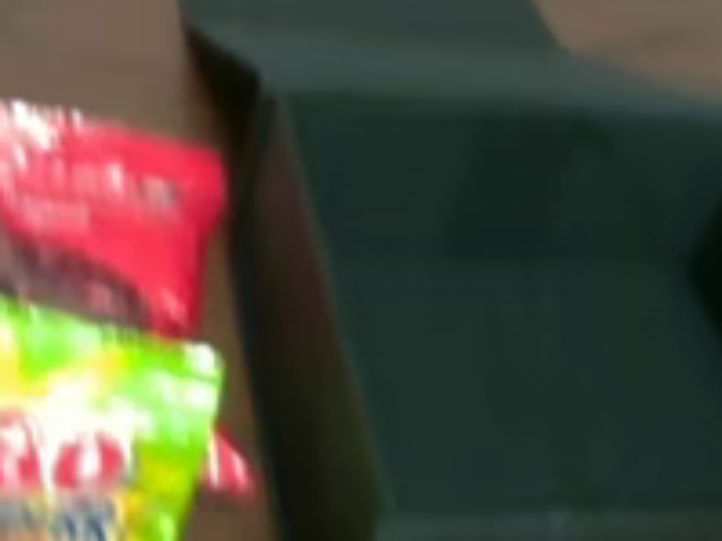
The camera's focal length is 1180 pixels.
### Checking: how far is the spot at pixel column 440, row 168 from my camera right now in cm? A rough figure will do.
about 44 cm

### Checking: how far is the spot at pixel column 582, row 165 from my camera right now in cm? A rough figure will do.
about 45 cm

### distance the spot at pixel column 614, row 12 and the spot at pixel column 317, row 234
(Unit: cm) A rough figure will do.
about 39 cm

### Find out if the spot at pixel column 186, row 205 is farther than 70 cm from the camera
no

